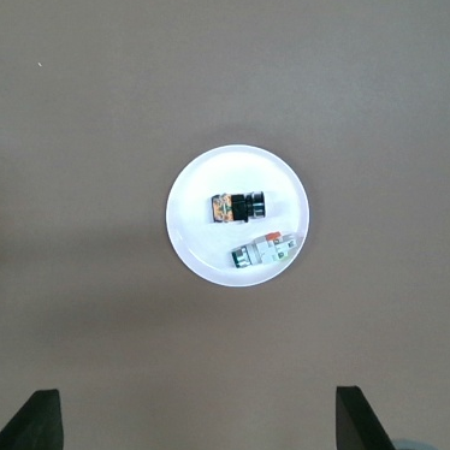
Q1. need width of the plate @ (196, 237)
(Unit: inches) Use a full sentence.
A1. In reality, the plate @ (196, 237) is 7.3 in wide.

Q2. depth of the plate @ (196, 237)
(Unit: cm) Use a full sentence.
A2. The plate @ (196, 237) is at a depth of 61.9 cm.

